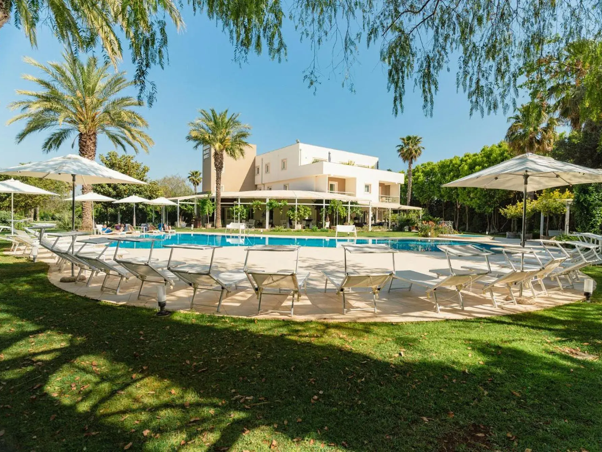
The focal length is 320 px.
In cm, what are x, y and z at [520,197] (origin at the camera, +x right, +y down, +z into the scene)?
(2070, -264, 2973)

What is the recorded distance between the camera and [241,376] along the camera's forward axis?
3101 mm

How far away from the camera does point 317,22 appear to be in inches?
176

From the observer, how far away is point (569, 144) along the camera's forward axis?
56.4 ft

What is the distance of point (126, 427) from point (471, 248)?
5680mm

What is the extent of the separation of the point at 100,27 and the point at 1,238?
14291mm

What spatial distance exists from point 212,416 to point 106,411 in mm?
831

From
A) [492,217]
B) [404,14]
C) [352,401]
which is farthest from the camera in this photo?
[492,217]

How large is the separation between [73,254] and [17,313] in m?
1.68

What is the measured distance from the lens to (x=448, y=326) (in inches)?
177

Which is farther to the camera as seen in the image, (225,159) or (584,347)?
(225,159)

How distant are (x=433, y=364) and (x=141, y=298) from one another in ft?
15.9

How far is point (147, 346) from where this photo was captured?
3.74 meters

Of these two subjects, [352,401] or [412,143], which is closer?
[352,401]

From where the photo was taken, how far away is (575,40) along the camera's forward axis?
400 cm

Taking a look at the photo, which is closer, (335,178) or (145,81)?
(145,81)

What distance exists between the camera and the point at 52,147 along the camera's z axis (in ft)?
62.5

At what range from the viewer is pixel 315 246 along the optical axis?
653 inches

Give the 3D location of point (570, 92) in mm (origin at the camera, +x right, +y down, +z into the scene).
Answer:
(4046, -2003, 4711)

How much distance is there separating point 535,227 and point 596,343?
29.0 meters

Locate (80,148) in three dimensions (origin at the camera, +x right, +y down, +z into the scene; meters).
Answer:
(-11.89, -4.18, 17.87)

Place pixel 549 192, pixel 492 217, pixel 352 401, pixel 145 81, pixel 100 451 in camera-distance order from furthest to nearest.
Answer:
pixel 492 217 → pixel 549 192 → pixel 145 81 → pixel 352 401 → pixel 100 451

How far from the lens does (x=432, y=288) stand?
5.22 meters
